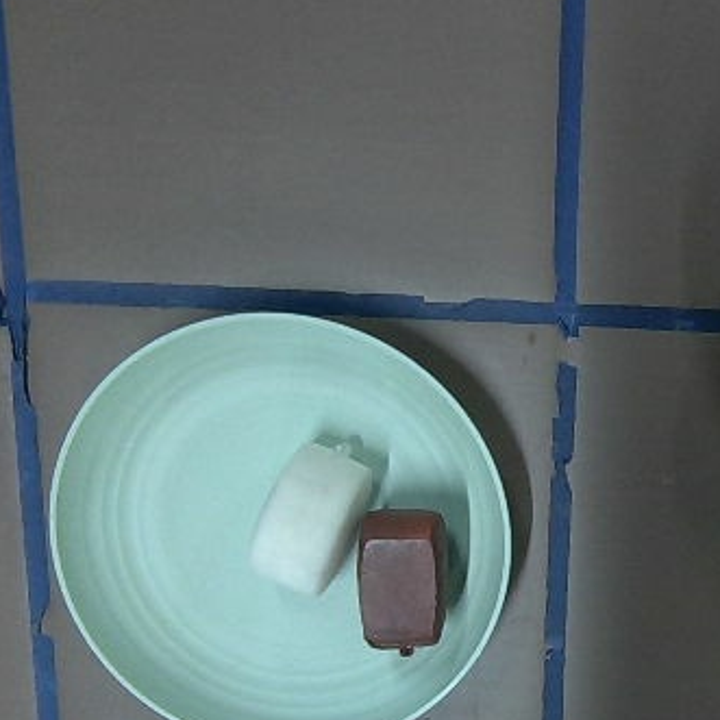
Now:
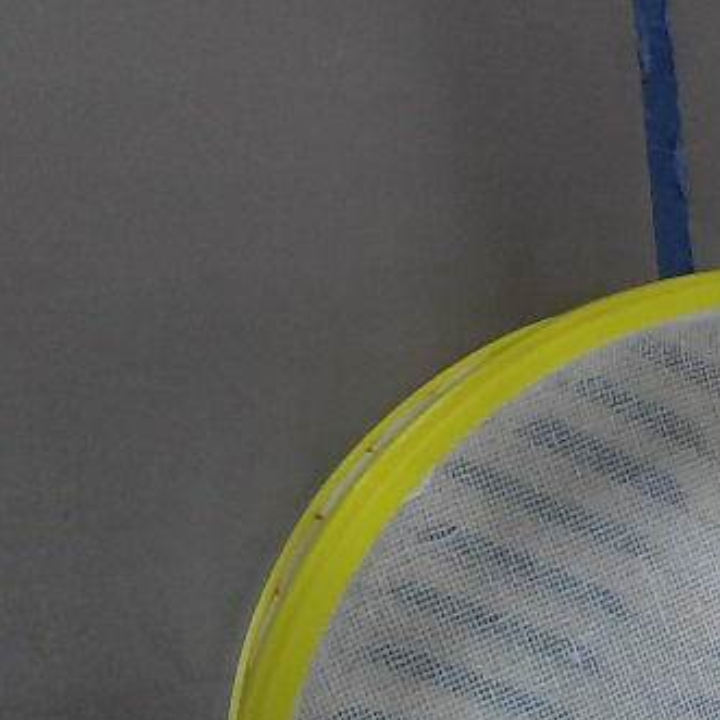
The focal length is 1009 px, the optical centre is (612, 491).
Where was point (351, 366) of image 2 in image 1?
out of view
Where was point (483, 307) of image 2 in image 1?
out of view
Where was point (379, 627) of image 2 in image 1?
out of view
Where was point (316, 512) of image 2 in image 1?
out of view
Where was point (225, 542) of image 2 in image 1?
out of view
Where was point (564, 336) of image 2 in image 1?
out of view
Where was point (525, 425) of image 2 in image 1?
out of view
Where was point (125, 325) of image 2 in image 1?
out of view
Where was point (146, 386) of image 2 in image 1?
out of view
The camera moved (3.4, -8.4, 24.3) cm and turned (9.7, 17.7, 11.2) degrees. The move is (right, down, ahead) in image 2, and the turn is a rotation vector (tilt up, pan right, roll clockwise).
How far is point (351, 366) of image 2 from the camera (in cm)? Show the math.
Same point in image 1: out of view, so can't triangulate
Depth ~ 23.0 cm
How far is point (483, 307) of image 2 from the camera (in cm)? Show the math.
Same point in image 1: out of view, so can't triangulate
Depth ~ 24.0 cm
